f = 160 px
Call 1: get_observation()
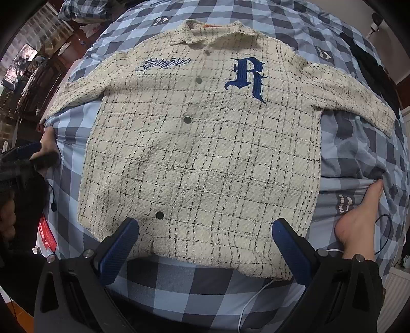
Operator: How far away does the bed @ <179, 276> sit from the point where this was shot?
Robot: 0.260 meters
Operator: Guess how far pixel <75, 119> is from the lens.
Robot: 0.330 meters
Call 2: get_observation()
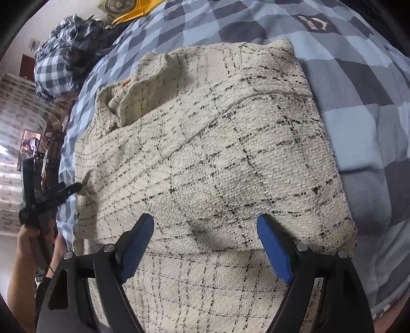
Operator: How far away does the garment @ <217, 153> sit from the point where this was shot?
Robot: 0.109 meters
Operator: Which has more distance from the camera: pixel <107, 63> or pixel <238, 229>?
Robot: Pixel <107, 63>
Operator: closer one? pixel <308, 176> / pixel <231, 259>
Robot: Pixel <308, 176>
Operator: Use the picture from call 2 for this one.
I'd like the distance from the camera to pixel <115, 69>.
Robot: 0.323 meters
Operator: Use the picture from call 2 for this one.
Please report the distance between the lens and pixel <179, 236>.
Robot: 0.136 meters
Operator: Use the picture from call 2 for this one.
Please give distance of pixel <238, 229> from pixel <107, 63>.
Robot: 0.631 meters
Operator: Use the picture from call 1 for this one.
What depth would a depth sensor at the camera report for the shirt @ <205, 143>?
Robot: 0.273 meters
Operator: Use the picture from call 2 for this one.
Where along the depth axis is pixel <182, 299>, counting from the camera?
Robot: 0.123 meters
